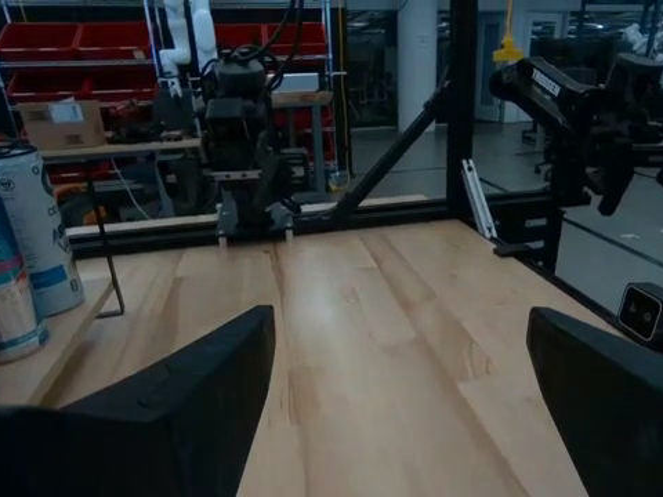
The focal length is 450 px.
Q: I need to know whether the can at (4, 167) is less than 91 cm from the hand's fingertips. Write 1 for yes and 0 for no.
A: 1
